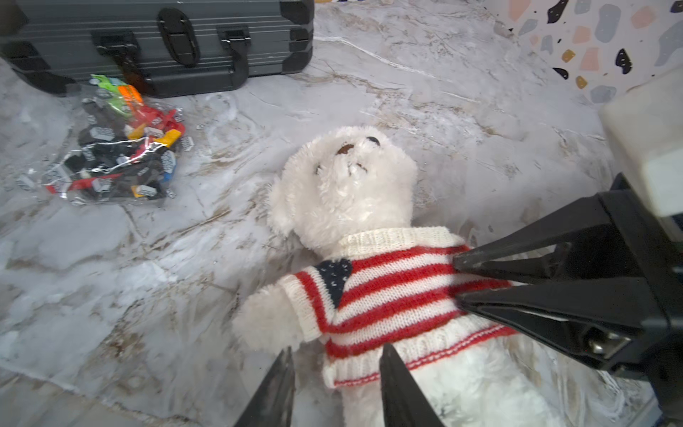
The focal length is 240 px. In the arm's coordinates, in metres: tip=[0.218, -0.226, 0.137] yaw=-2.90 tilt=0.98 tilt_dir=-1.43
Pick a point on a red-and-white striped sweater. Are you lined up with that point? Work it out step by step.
Red-and-white striped sweater: at (375, 295)
Where the gripper would land if it went straight down: (310, 365)
Gap right in the image ≈ 0.035 m
Gap up in the image ≈ 0.037 m
Image right, in the arm's axes = (cos(yaw), sin(yaw)) = (cos(-2.90), sin(-2.90)) = (-0.971, -0.239)
Image up, in the arm's axes = (-sin(yaw), cos(yaw)) = (0.239, -0.971)
Move = gap right × image right + gap up × image up = 0.035 × (-0.971, -0.239) + 0.037 × (0.239, -0.971) = (-0.025, -0.044) m
Goal = tip + move = (0.218, -0.226) + (-0.025, -0.044) = (0.193, -0.270) m
Distance to move = √((-0.025)² + (-0.044)²) = 0.051 m
Lined up (within 0.02 m)? 0.051 ≥ 0.02, so no
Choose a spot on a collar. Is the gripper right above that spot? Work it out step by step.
Collar: at (382, 241)
Where the gripper would land if it went straight down: (310, 365)
Gap right in the image ≈ 0.043 m
Gap up in the image ≈ 0.073 m
Image right, in the arm's axes = (cos(yaw), sin(yaw)) = (cos(-2.90), sin(-2.90)) = (-0.971, -0.239)
Image up, in the arm's axes = (-sin(yaw), cos(yaw)) = (0.239, -0.971)
Move = gap right × image right + gap up × image up = 0.043 × (-0.971, -0.239) + 0.073 × (0.239, -0.971) = (-0.024, -0.081) m
Goal = tip + move = (0.218, -0.226) + (-0.024, -0.081) = (0.194, -0.307) m
Distance to move = √((-0.024)² + (-0.081)²) = 0.084 m
Lined up (within 0.02 m)? 0.084 ≥ 0.02, so no
